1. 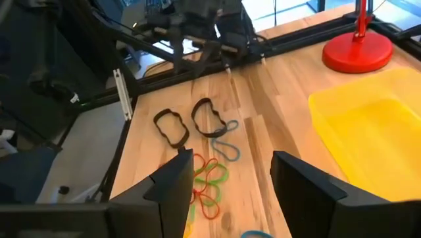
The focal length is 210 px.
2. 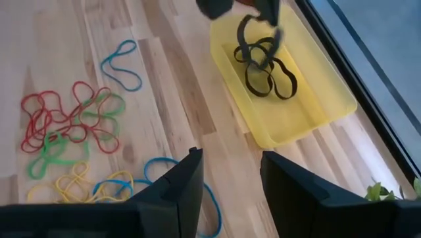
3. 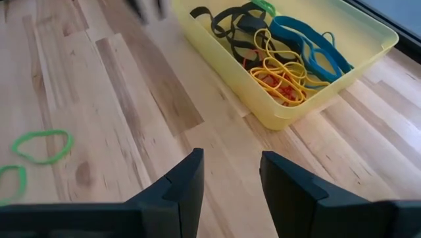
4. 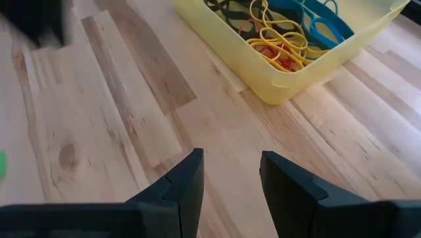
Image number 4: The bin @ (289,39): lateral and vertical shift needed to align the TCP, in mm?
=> 86mm right, then 57mm up
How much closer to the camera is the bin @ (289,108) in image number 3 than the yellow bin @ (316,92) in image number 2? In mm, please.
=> 236mm
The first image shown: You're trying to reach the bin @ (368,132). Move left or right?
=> right
